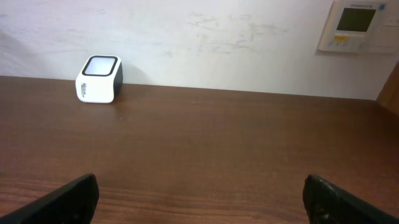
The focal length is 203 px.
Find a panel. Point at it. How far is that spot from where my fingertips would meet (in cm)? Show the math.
Where the fingertips would meet: at (197, 185), depth ≈ 9.5 cm
Panel: at (356, 25), depth ≈ 49.5 cm
Ahead = object depth - fingertip depth = 49.5 - 9.5 = 40.0 cm
Right of the fingertips ≈ 39.4 cm
Down from the fingertips ≈ -24.8 cm
Total distance = √(ahead² + right² + down²) = √(40.0² + 39.4² + (-24.8)²) = 61.4 cm
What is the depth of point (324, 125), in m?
0.489
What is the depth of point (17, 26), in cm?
55.5
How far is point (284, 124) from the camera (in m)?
0.482
